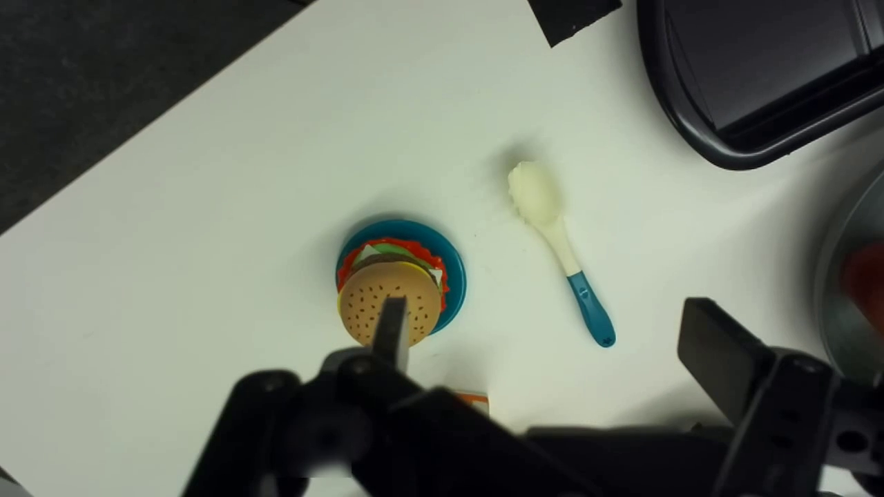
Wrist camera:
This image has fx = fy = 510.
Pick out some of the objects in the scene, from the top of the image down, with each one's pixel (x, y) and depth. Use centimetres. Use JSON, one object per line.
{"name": "black baking tray", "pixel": [747, 84], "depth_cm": 32.9}
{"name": "white and blue spoon", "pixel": [534, 191], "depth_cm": 35.3}
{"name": "blue plate", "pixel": [438, 245], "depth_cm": 37.0}
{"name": "red object", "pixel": [419, 252], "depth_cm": 36.2}
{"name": "toy hamburger", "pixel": [378, 270], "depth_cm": 32.9}
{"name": "gray metal bowl", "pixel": [853, 347], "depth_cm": 38.2}

